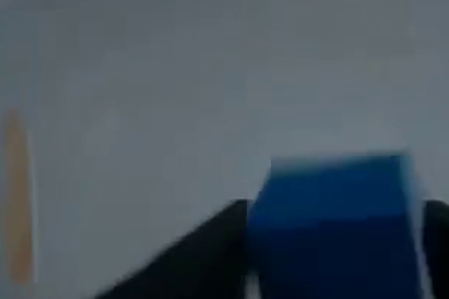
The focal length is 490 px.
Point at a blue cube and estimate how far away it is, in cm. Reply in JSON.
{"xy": [337, 253], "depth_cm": 8.9}
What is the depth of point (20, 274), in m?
0.187
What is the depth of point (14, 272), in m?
0.187
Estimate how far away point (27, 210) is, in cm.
19.8
